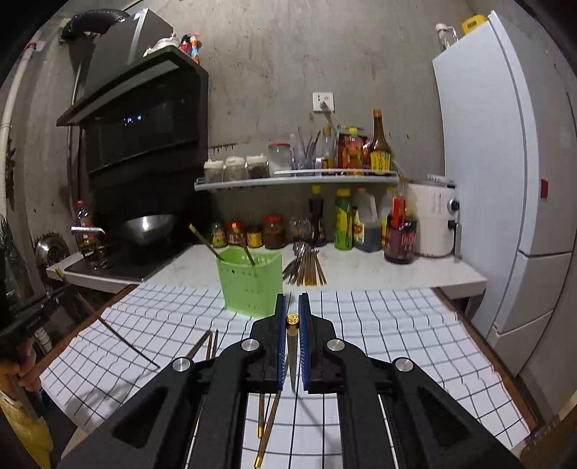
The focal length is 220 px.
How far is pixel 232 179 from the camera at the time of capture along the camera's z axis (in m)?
0.817

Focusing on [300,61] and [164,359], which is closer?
[164,359]

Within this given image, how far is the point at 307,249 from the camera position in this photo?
2.738ft

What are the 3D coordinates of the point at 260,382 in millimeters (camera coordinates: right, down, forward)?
(-10, 45, 64)

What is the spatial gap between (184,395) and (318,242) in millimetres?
870

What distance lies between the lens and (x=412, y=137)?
0.777m

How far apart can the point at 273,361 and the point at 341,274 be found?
620mm

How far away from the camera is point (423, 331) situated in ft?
1.226

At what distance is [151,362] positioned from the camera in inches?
12.22

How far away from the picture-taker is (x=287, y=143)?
76.7 cm

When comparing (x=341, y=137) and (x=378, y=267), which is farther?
(x=341, y=137)

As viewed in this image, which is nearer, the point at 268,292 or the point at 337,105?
the point at 268,292

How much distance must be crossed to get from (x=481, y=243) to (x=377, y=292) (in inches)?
18.50

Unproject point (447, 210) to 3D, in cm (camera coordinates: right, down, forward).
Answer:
(56.0, -13.0, 64.5)

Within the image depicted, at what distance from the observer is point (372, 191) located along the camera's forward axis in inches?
32.51

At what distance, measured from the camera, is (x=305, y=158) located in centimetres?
77.8

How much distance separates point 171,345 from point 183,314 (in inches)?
3.98
